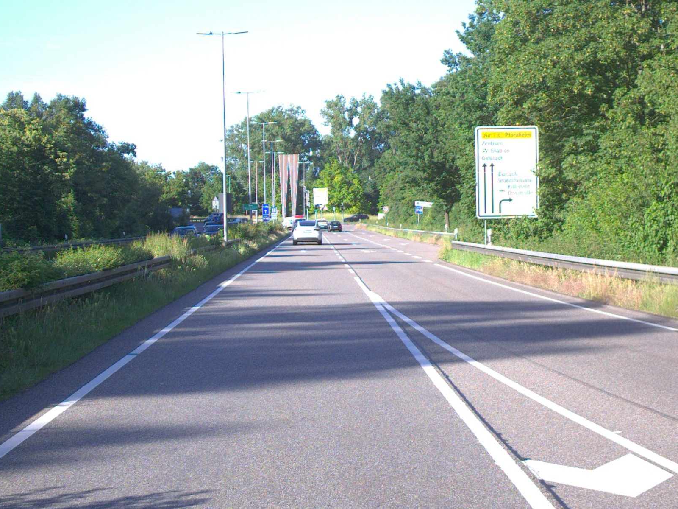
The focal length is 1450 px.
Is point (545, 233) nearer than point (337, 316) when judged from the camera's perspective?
No

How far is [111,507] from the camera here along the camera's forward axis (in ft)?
26.5

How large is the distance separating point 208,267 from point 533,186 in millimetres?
16561

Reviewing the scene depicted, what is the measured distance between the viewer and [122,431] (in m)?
11.1

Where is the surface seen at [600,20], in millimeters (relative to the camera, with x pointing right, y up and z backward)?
(8558, 7599, -47673)

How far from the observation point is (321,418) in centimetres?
1184

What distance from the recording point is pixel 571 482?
901 centimetres

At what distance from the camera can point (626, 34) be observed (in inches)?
1827

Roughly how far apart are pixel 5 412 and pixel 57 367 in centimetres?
327

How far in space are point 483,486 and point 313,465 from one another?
4.25ft

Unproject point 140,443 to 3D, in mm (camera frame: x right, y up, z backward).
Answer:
(-1442, -1359, -10540)

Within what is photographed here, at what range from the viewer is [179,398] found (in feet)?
42.8

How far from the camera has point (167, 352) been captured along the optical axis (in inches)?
700

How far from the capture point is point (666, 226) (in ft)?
110

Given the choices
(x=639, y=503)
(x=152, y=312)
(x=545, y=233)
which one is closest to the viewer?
(x=639, y=503)

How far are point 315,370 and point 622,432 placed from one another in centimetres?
508

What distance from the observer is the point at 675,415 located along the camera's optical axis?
12.3 m

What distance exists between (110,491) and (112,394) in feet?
16.1

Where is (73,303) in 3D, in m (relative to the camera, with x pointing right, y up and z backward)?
(-3.49, -0.63, -19.04)

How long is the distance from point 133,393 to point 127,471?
4.24m

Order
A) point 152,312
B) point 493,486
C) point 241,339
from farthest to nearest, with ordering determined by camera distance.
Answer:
point 152,312, point 241,339, point 493,486

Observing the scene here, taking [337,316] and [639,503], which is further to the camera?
[337,316]

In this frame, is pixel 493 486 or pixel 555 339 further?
pixel 555 339
